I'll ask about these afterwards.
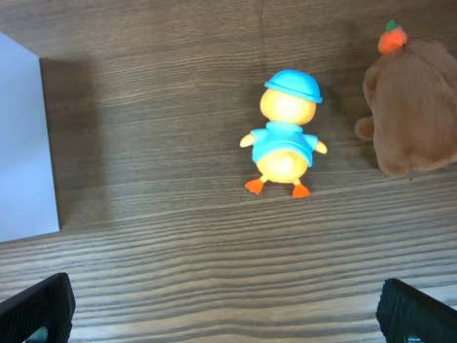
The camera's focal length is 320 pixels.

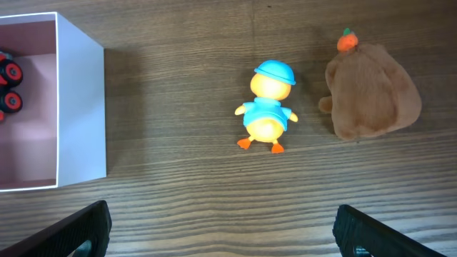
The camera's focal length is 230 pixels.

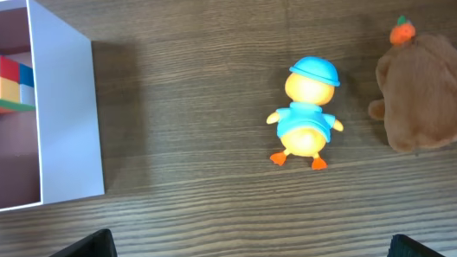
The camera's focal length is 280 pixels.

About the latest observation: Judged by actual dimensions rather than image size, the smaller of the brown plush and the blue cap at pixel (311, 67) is the blue cap.
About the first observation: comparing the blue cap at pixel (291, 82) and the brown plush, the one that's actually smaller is the blue cap.
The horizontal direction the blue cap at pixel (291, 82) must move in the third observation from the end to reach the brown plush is right.
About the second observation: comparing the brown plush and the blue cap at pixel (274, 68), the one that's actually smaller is the blue cap.
